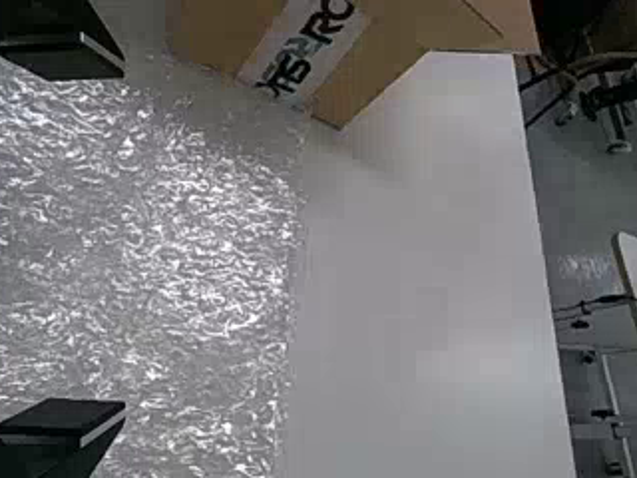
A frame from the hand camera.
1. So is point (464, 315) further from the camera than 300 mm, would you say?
yes
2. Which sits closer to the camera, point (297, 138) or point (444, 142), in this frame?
point (297, 138)
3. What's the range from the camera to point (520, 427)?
367 mm
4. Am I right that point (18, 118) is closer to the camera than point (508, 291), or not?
yes
